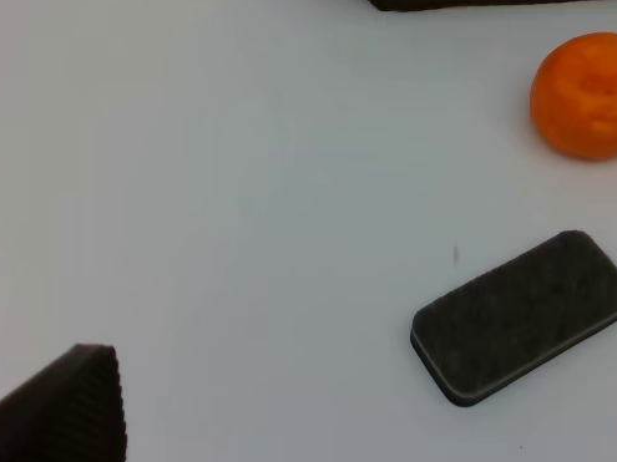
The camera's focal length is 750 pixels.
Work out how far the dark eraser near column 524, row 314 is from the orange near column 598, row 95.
0.132 metres
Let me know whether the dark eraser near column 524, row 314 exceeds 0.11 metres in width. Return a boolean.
false
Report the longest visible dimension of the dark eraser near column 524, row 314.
0.114 metres
